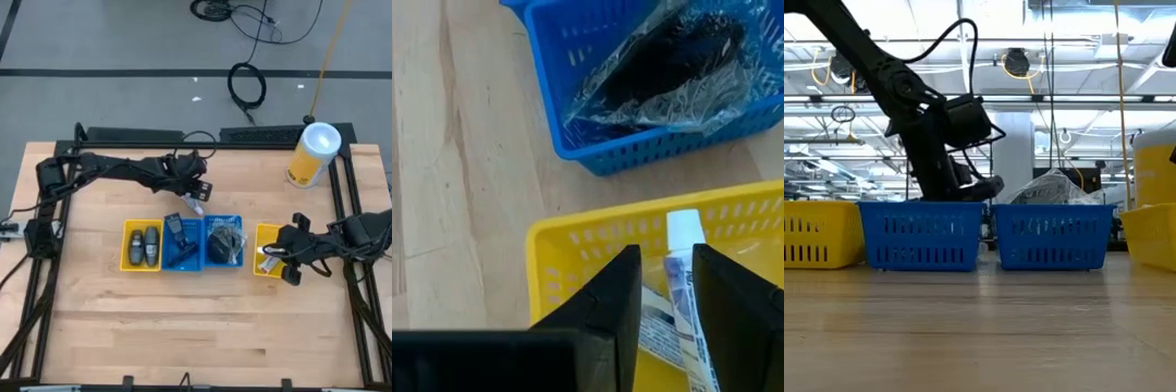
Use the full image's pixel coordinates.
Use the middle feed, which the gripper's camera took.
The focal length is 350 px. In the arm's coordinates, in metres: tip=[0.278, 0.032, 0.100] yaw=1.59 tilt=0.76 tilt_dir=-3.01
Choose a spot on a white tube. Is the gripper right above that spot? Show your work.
White tube: pixel (678, 271)
Spot straight below the gripper: (666, 281)
Error right in the picture ≈ 0.006 m
Error up in the picture ≈ 0.004 m
Picture right, in the arm's axes = (cos(yaw), sin(yaw)) = (cos(1.59), sin(1.59)) = (-0.019, 1.000)
Picture up, in the arm's axes = (-sin(yaw), cos(yaw)) = (-1.000, -0.019)
Move = error right × picture right + error up × picture up = 0.006 × (-0.019, 1.000) + 0.004 × (-1.000, -0.019) = (-0.004, 0.006) m
Goal = tip + move = (0.278, 0.032) + (-0.004, 0.006) = (0.274, 0.038) m
Distance to move = √((-0.004)² + 0.006²) = 0.007 m
Lined up (within 0.02 m)? 0.007 < 0.02, so yes
